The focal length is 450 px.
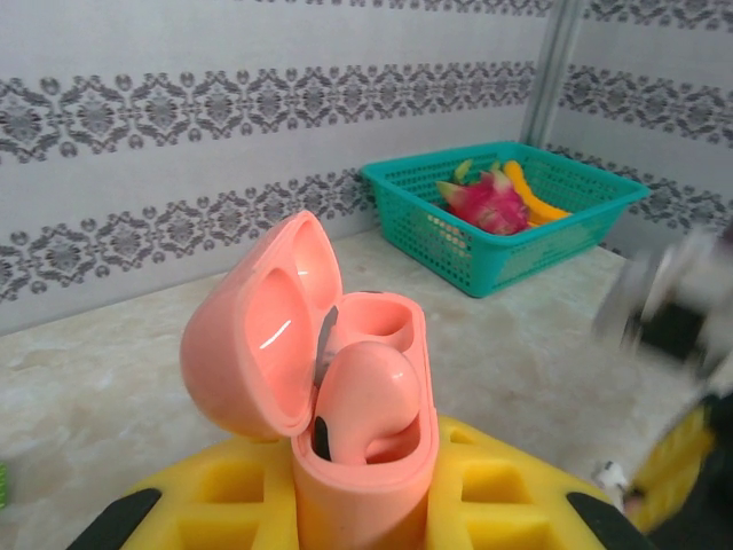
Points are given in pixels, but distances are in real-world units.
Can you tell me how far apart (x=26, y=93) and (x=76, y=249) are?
0.151 metres

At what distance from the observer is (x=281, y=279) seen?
76 millimetres

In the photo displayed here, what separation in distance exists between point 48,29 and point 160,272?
0.839ft

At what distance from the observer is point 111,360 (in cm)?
43.4

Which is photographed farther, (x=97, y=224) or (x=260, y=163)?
(x=260, y=163)

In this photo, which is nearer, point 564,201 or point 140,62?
point 140,62

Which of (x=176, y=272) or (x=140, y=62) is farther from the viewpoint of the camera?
(x=176, y=272)

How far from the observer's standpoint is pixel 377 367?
6.2cm

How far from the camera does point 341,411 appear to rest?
6.2cm

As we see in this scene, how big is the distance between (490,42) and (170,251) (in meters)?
0.552

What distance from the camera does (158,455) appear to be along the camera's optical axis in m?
0.351

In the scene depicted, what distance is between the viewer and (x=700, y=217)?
0.658 metres

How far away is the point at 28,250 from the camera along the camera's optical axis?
435mm

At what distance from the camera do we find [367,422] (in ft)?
0.202

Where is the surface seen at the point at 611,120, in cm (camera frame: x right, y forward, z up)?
(40.8, 72.2, 25.5)

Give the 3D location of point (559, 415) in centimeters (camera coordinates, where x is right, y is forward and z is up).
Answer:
(18.4, 41.1, -12.5)

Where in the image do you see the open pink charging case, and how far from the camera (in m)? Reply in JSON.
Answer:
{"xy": [364, 493], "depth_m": 0.057}

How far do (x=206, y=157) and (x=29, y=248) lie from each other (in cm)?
19.6
